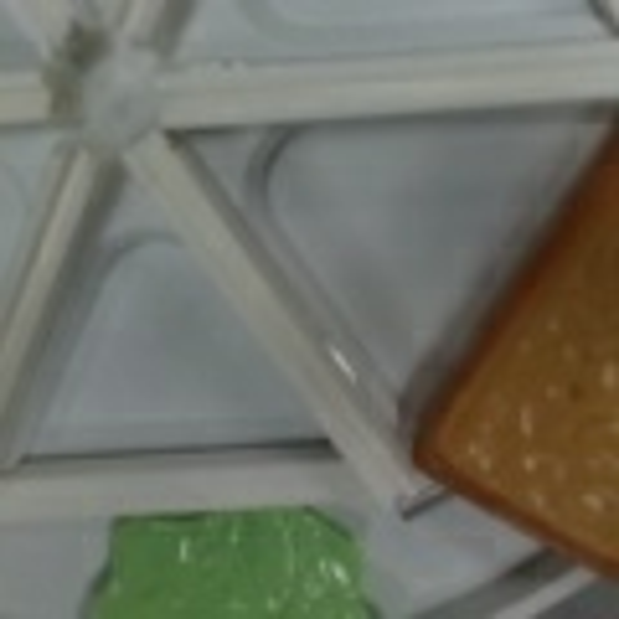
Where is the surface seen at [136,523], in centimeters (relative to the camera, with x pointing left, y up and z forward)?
(4.3, -4.1, 17.1)

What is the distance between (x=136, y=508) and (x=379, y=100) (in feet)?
0.32

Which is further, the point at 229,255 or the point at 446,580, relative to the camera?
the point at 446,580

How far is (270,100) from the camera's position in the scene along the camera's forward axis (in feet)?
0.41

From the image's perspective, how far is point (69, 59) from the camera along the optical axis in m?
0.12

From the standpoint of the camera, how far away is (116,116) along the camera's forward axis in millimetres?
126

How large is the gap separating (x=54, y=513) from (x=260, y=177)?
8.3 centimetres

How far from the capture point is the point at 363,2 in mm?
132

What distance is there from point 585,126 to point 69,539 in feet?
0.45

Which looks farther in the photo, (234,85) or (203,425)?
(203,425)

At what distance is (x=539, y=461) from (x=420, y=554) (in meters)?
0.04

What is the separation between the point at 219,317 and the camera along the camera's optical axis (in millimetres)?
152

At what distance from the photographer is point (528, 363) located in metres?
0.14

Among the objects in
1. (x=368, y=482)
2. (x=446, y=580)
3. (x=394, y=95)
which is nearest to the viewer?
(x=394, y=95)

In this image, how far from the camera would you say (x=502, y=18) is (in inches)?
5.20

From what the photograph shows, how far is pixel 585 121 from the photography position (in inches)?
5.50

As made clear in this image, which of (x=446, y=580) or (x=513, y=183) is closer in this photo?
(x=513, y=183)

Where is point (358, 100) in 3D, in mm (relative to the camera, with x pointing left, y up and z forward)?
(-4, 37, 123)

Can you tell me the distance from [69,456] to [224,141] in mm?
75

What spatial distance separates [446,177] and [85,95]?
64 mm

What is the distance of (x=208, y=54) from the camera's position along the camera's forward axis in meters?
0.13

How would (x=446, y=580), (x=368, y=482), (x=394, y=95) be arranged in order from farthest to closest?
1. (x=446, y=580)
2. (x=368, y=482)
3. (x=394, y=95)

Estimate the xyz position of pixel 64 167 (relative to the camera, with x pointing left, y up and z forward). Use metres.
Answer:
(0.044, 0.027, 0.129)
